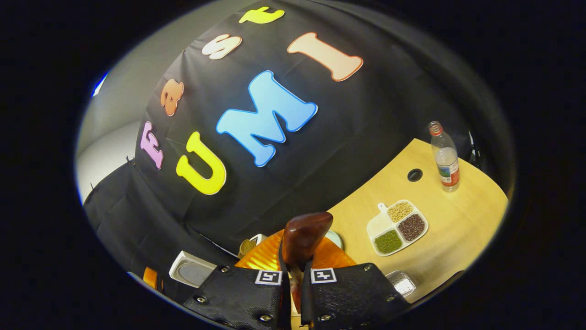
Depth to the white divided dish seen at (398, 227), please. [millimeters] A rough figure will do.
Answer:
291 mm.
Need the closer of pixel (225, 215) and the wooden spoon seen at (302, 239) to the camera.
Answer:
The wooden spoon seen at (302, 239).
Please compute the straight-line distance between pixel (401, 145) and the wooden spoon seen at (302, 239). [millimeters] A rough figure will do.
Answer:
624 mm.
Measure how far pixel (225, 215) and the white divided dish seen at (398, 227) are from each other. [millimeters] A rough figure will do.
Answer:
813 mm.
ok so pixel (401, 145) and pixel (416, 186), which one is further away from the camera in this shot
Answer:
Pixel (401, 145).
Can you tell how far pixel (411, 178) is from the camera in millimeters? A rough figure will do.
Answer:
363 mm.
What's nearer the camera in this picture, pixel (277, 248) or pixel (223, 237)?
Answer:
Pixel (277, 248).
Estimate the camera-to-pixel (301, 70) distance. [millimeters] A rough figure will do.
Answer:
440 mm.
